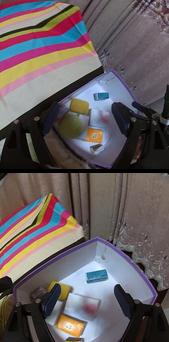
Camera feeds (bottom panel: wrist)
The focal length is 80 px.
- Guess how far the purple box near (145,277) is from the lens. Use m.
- 0.156m
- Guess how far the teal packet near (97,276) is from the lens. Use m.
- 0.255m
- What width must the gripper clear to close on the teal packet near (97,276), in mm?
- 37mm
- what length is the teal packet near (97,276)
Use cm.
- 7.0cm
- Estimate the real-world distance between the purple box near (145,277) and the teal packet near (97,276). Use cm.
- 15.0cm
